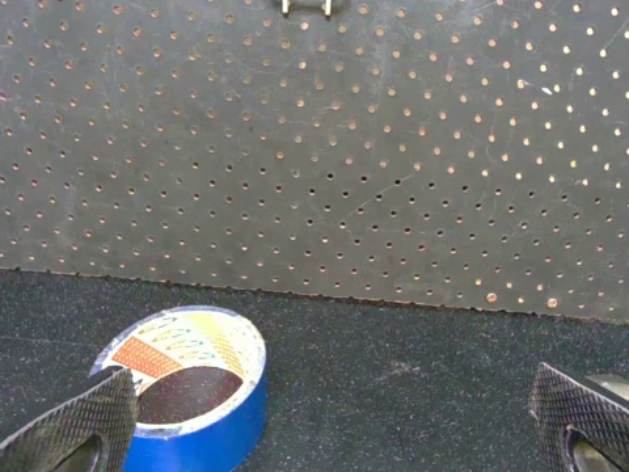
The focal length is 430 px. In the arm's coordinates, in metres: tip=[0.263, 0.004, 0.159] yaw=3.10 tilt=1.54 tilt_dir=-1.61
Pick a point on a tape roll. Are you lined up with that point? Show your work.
Tape roll: at (193, 352)
Where the gripper would land if it went straight down: below the image
Gap right in the image: about -0.085 m
Gap up in the image: about 0.133 m
Image right, in the arm's axes = (cos(yaw), sin(yaw)) = (cos(3.10), sin(3.10)) = (-0.999, 0.042)
Image up, in the arm's axes = (-sin(yaw), cos(yaw)) = (-0.042, -0.999)
Move = gap right * image right + gap up * image up = -0.085 * (-0.999, 0.042) + 0.133 * (-0.042, -0.999) = (0.079, -0.136) m
New position = tip + move = (0.263, 0.004) + (0.079, -0.136) = (0.342, -0.132) m
Distance to move = sqrt(0.079^2 + (-0.136)^2) = 0.157 m
Lined up (within 0.02 m)? 0.157 >= 0.02, so no
